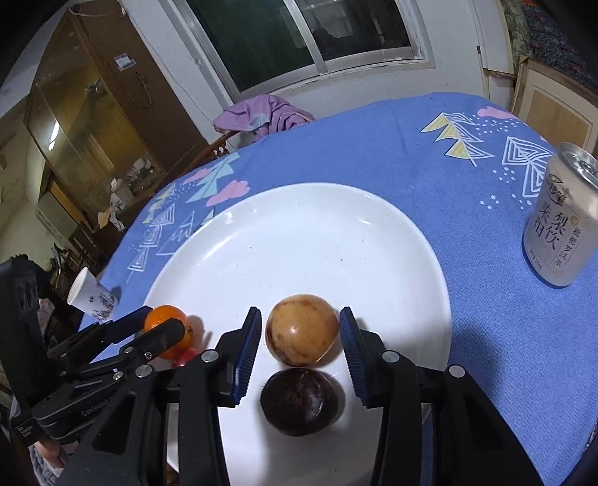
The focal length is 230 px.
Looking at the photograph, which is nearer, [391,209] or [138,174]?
[391,209]

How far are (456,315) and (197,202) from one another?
1.313ft

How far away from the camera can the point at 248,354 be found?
0.282 feet

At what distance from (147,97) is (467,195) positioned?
1369 mm

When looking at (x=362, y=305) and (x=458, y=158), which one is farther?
(x=458, y=158)

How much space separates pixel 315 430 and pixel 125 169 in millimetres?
1740

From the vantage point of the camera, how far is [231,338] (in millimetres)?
88

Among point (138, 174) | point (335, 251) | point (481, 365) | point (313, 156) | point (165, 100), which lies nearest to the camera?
point (481, 365)

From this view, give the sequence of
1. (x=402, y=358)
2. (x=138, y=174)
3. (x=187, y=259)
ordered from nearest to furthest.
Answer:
1. (x=402, y=358)
2. (x=187, y=259)
3. (x=138, y=174)

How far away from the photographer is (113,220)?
1.078m

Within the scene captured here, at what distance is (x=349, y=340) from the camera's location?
9.4 centimetres

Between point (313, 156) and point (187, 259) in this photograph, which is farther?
point (313, 156)

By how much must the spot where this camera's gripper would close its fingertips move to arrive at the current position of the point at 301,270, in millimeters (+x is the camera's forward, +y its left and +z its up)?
(58, 0, 24)

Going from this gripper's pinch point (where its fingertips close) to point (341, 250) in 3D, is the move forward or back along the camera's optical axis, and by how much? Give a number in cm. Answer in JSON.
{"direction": "forward", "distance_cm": 5.2}

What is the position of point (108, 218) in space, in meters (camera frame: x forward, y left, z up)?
(1.099, 1.255, 0.235)

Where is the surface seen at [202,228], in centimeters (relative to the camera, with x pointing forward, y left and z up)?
(23.5, 10.8, 2.8)

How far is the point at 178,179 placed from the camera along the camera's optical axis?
53.3 centimetres

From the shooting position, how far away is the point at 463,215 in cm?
16.3

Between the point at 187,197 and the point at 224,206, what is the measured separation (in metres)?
0.155

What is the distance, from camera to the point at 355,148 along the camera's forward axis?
281mm

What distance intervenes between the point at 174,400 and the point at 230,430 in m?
0.097

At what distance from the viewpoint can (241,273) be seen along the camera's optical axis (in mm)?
211

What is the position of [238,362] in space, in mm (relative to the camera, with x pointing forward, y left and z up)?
(74, 22, -39)

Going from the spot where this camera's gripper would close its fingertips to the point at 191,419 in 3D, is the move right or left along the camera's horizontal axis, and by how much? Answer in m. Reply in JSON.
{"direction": "left", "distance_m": 0.030}

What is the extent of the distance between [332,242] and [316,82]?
1151 millimetres

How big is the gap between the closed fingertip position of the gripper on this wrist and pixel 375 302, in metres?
0.051

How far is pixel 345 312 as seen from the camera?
10.9 cm
